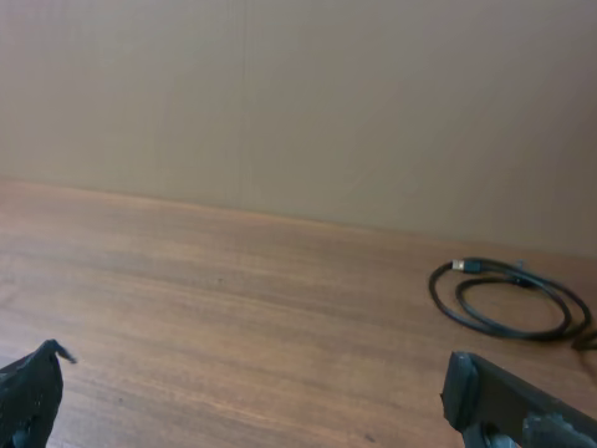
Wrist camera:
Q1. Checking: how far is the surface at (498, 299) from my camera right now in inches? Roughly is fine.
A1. 19 inches

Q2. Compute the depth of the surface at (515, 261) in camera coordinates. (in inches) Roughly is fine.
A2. 22 inches

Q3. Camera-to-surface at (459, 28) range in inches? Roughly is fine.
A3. 20 inches

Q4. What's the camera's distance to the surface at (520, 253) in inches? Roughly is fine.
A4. 23 inches

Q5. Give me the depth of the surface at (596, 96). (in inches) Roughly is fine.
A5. 20 inches

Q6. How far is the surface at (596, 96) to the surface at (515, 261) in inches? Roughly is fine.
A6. 9 inches

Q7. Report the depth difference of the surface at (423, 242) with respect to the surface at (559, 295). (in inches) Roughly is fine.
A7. 4 inches

